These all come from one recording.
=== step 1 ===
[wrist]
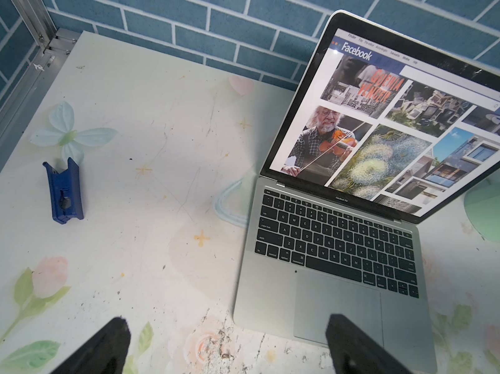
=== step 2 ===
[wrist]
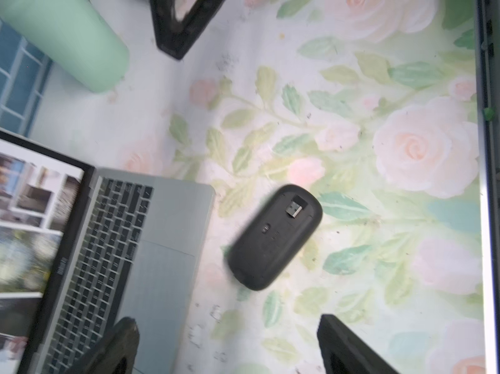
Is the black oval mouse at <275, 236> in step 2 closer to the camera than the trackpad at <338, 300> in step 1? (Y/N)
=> Y
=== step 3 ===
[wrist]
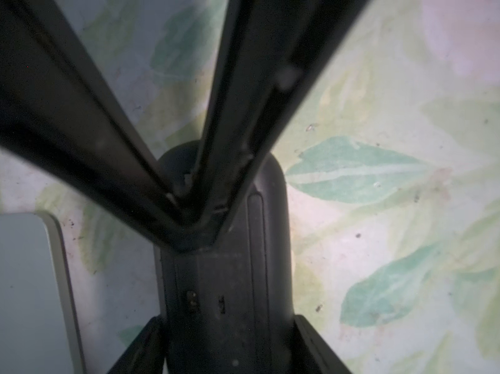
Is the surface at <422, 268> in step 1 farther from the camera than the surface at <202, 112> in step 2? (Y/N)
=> Y
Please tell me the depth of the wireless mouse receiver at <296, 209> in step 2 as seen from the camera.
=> about 0.217 m
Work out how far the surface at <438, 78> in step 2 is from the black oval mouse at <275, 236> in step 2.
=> about 0.229 m
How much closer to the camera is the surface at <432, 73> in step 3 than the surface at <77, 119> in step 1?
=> 0.222 m
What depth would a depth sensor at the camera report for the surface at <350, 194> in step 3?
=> about 0.095 m
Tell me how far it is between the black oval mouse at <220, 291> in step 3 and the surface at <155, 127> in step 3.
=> about 0.072 m
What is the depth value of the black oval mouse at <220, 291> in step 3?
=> about 0.068 m
